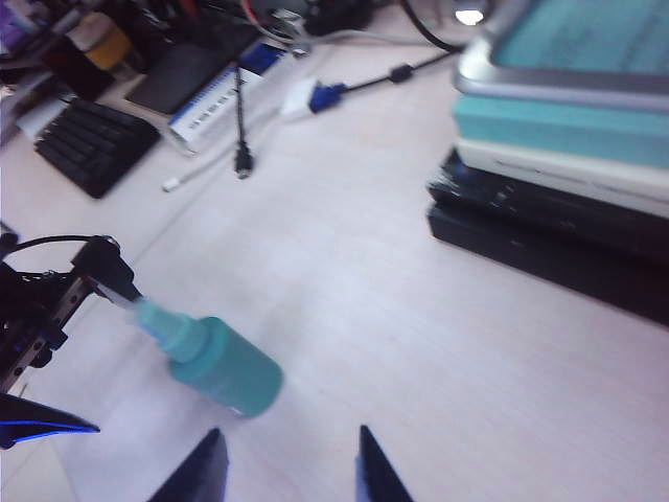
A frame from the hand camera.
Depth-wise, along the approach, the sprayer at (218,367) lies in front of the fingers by 14.8 centimetres.
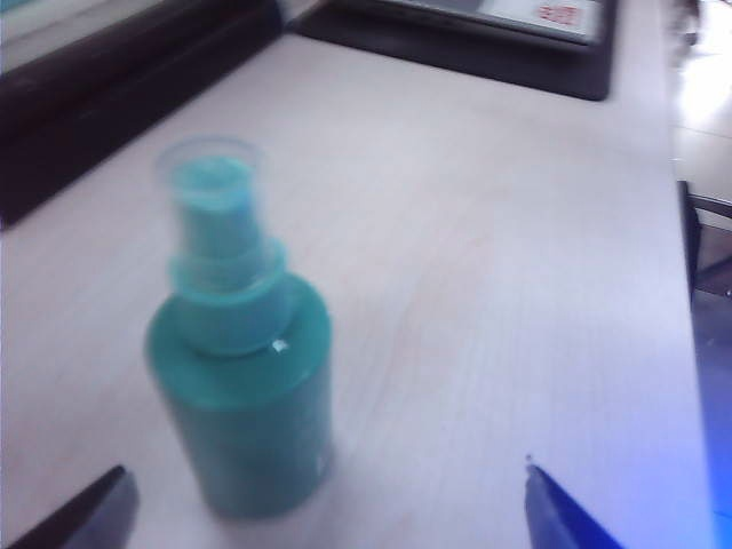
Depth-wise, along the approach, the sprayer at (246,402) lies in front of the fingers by 2.2 centimetres.
